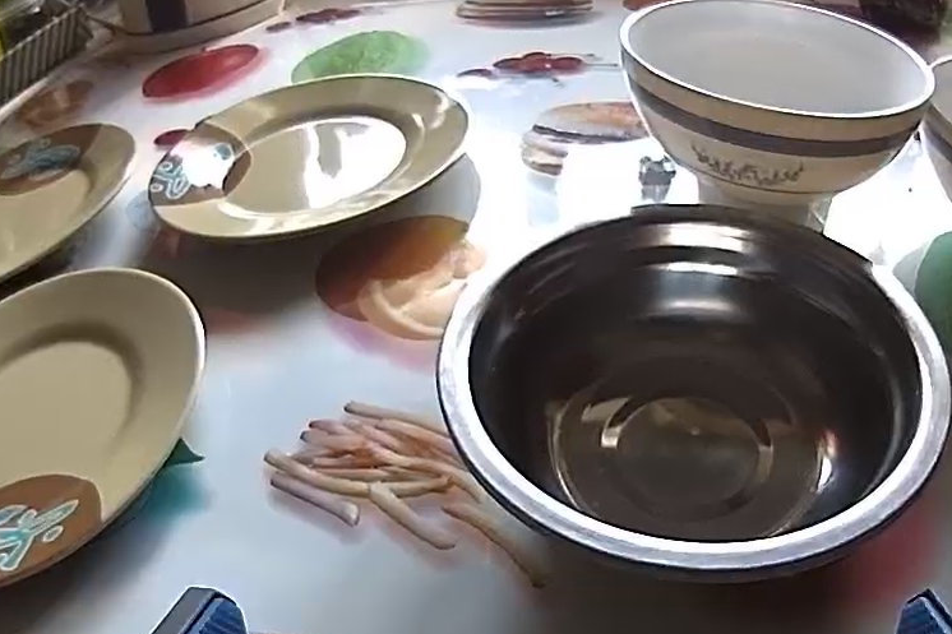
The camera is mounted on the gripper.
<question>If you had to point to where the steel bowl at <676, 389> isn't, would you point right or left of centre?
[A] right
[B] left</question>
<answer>B</answer>
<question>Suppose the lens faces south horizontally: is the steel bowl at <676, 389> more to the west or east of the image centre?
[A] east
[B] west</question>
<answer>B</answer>
